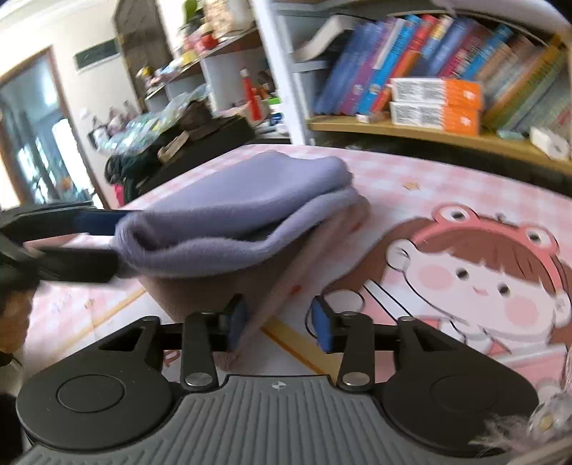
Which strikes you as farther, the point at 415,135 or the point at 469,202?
the point at 415,135

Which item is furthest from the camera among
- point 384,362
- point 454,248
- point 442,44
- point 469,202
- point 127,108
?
point 127,108

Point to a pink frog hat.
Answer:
[476, 261]

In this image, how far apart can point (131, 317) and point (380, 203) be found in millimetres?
273

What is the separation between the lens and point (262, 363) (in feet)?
0.49

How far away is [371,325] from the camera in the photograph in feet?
0.28

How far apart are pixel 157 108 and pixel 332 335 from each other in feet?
4.92

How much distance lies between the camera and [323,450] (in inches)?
1.41

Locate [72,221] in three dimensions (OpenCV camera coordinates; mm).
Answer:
(-142, -11, 147)

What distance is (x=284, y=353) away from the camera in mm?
153

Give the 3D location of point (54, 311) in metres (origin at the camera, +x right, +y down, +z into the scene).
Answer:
(-0.292, 0.096, 0.250)

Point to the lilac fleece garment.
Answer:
(243, 215)

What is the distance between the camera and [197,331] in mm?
80

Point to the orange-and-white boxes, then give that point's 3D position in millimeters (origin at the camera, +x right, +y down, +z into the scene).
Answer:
[437, 99], at (230, -197, 293)

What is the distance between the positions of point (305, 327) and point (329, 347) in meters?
0.08

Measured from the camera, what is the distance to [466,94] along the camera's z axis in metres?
0.25

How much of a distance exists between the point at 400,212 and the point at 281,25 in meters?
0.42

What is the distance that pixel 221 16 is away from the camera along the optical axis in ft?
1.44

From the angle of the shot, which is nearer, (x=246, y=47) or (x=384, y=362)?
(x=384, y=362)

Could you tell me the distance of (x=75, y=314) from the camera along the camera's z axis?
0.768 feet
